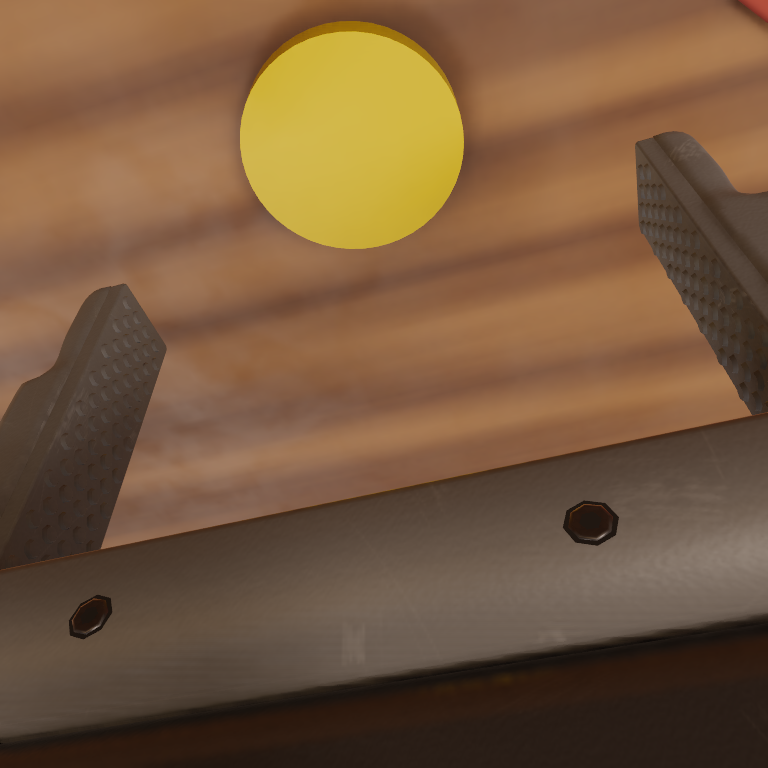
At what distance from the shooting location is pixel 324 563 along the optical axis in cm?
6.7

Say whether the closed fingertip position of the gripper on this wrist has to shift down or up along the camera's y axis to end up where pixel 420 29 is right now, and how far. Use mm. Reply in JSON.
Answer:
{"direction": "up", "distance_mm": 61}

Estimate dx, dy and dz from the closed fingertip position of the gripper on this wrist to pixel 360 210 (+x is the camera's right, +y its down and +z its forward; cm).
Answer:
(-0.5, -2.1, 4.7)

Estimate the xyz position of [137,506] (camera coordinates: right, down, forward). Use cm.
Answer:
(-10.7, 5.3, 30.0)

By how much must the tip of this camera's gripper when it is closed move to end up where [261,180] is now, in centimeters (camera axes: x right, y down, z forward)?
(-3.2, -2.8, 4.0)

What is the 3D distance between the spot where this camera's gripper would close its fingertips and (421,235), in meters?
0.067

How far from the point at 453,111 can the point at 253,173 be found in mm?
56

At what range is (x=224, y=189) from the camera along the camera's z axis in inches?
8.00

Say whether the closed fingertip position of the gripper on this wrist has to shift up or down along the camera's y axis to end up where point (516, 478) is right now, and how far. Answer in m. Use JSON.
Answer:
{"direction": "down", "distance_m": 0.038}

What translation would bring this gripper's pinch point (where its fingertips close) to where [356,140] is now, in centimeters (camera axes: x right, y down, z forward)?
(-0.6, -3.7, 3.3)

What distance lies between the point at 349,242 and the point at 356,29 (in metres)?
0.058

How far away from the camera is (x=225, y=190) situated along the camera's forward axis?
20.4 cm

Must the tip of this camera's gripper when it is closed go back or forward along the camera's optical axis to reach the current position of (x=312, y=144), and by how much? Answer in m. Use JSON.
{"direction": "forward", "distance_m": 0.034}

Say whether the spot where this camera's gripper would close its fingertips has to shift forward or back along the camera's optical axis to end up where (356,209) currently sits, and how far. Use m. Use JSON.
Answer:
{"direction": "forward", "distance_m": 0.047}

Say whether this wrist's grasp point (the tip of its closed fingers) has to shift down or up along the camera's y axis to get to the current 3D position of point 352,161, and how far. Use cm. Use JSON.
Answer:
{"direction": "up", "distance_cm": 3.2}

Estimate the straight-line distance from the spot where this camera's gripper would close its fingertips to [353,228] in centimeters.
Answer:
5.4

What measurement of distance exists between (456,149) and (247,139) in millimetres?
56

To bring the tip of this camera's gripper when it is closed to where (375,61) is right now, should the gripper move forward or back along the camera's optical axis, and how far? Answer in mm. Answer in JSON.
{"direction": "forward", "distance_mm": 20}

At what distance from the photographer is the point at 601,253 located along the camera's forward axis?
22.1cm

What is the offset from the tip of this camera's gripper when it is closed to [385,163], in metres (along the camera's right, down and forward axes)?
(0.002, -0.032, 0.038)
